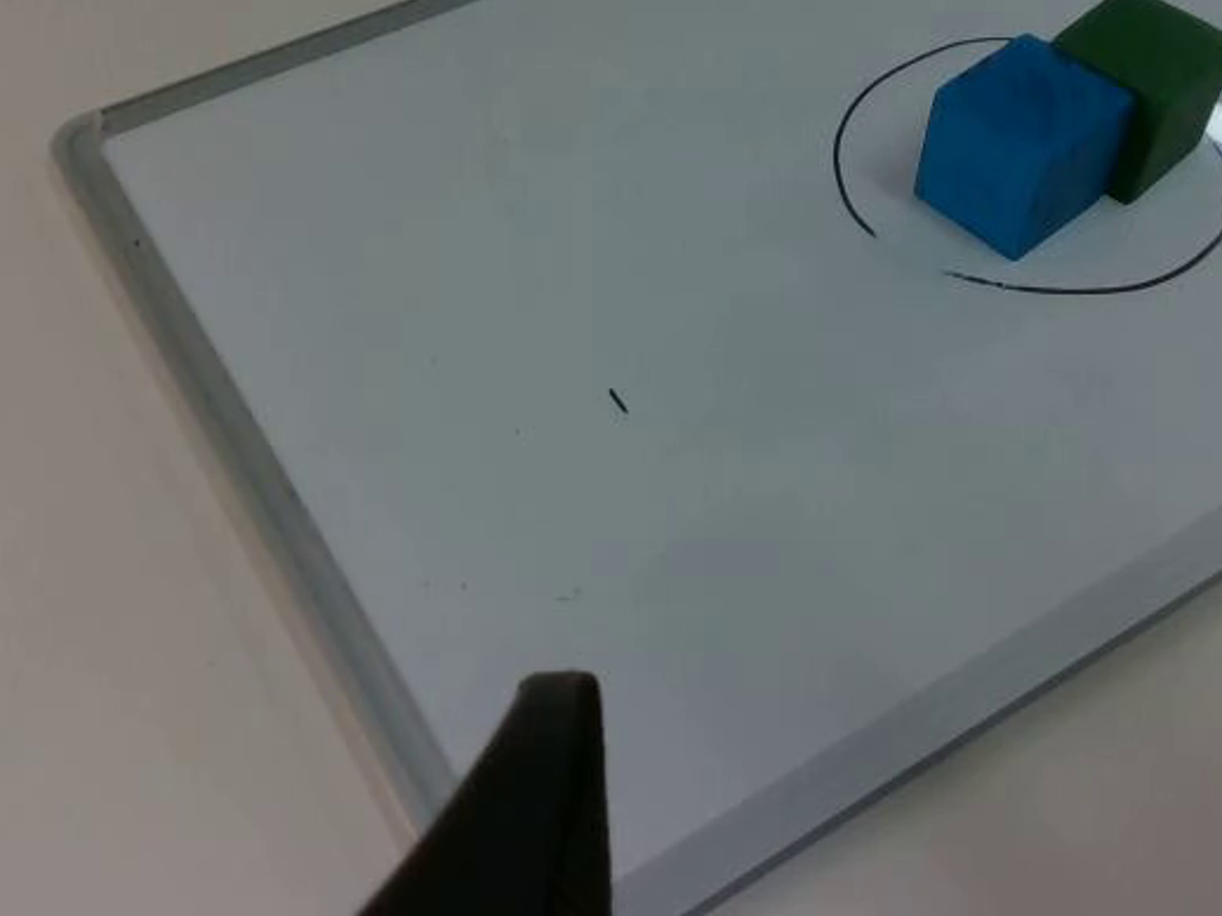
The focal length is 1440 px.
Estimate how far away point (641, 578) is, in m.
0.439
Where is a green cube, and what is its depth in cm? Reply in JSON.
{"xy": [1171, 57], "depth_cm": 51.3}
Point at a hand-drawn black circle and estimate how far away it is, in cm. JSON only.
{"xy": [1185, 267], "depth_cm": 52.1}
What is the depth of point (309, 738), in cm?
40.8
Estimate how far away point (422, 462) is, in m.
0.468
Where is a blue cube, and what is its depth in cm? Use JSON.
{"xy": [1023, 128], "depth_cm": 49.0}
